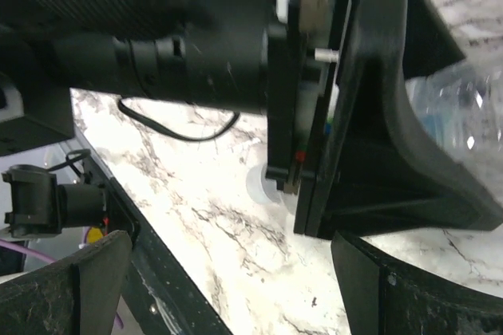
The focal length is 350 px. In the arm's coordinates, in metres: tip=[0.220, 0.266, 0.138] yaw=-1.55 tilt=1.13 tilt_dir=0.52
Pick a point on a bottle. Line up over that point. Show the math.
Bottle: pixel (497, 105)
Spot straight below the gripper: (364, 224)
Gap right in the image: about 0.079 m
Gap up in the image: about 0.066 m
Image right, in the arm's axes = (cos(yaw), sin(yaw)) = (cos(-1.55), sin(-1.55)) = (0.021, -1.000)
Image up, in the arm's axes = (-sin(yaw), cos(yaw)) = (1.000, 0.021)
Move = gap right * image right + gap up * image up = 0.079 * (0.021, -1.000) + 0.066 * (1.000, 0.021) = (0.068, -0.078) m
Goal = tip + move = (0.220, 0.266) + (0.068, -0.078) = (0.288, 0.188) m
Distance to move = sqrt(0.068^2 + (-0.078)^2) = 0.103 m
Lined up to begin with (within 0.02 m)? 0.103 >= 0.02, so no
